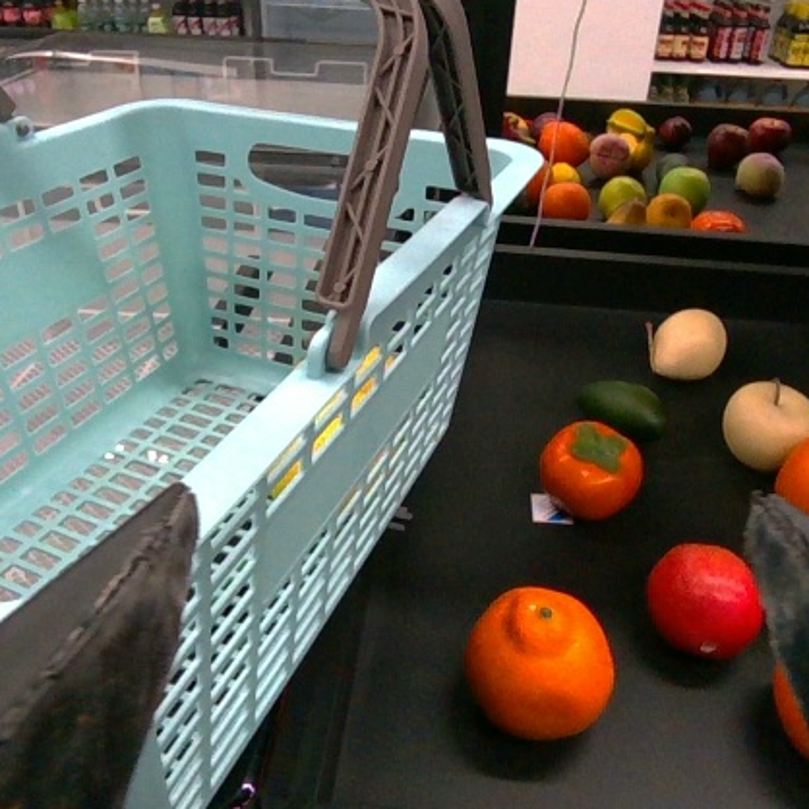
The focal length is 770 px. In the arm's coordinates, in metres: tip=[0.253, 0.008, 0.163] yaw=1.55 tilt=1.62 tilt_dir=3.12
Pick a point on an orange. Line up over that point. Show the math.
Orange: at (540, 660)
Spot straight below the gripper: below the image
Error right in the image ~ 0.088 m
Error up in the image ~ 0.246 m
Image right, in the arm's axes = (cos(yaw), sin(yaw)) = (cos(1.55), sin(1.55)) = (0.021, 1.000)
Image up, in the arm's axes = (-sin(yaw), cos(yaw)) = (-1.000, 0.021)
Move = error right * image right + error up * image up = 0.088 * (0.021, 1.000) + 0.246 * (-1.000, 0.021) = (-0.244, 0.093) m
New position = tip + move = (0.253, 0.008) + (-0.244, 0.093) = (0.009, 0.101) m
Length of the move = sqrt((-0.244)**2 + 0.093**2) = 0.261 m
Already lined up (within 0.02 m)? 0.261 >= 0.02, so no
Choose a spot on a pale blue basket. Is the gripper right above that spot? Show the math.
Pale blue basket: at (76, 326)
Spot straight below the gripper: below the image
Error right in the image ~ -0.202 m
Error up in the image ~ 0.349 m
Image right, in the arm's axes = (cos(yaw), sin(yaw)) = (cos(1.55), sin(1.55)) = (0.021, 1.000)
Image up, in the arm's axes = (-sin(yaw), cos(yaw)) = (-1.000, 0.021)
Move = error right * image right + error up * image up = -0.202 * (0.021, 1.000) + 0.349 * (-1.000, 0.021) = (-0.353, -0.195) m
New position = tip + move = (0.253, 0.008) + (-0.353, -0.195) = (-0.100, -0.187) m
Length of the move = sqrt((-0.353)**2 + (-0.195)**2) = 0.403 m
Lined up (within 0.02 m)? 0.403 >= 0.02, so no
